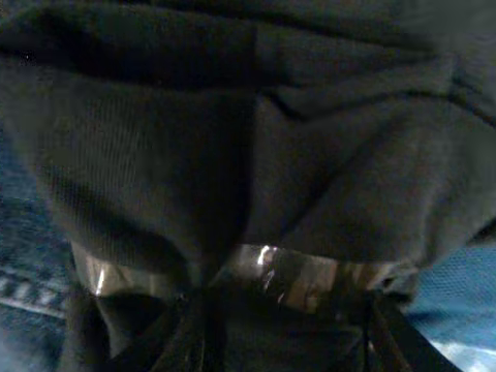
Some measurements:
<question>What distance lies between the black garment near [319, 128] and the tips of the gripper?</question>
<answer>0.052 m</answer>
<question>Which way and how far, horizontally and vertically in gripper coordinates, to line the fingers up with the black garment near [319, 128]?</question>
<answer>right 0.014 m / up 0.049 m</answer>
